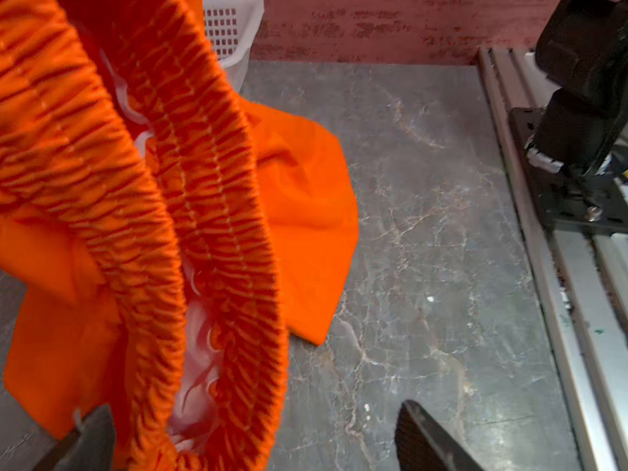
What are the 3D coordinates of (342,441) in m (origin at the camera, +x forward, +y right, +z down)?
(0.239, 0.015, 0.120)

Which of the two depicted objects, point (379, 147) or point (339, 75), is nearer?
point (379, 147)

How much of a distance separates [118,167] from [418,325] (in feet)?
0.859

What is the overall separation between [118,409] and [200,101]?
10.8cm

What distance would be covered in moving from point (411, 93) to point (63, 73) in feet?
1.794

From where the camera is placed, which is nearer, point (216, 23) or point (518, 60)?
point (216, 23)

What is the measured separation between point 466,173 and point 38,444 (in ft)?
1.477

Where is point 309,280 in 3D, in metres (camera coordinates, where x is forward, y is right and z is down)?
(0.310, -0.006, 0.035)

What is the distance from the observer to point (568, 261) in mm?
348

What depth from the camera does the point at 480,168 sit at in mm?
434

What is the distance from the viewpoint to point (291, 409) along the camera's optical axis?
248mm

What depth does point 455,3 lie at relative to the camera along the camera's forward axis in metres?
0.623

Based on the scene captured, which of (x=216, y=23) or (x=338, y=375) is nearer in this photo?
(x=338, y=375)

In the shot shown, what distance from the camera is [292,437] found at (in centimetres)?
23.8

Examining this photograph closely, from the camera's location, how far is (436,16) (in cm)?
63.6

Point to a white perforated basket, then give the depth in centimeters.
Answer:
(232, 25), 57.3 centimeters

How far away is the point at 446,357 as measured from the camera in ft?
0.925

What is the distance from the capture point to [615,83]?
32.3 cm
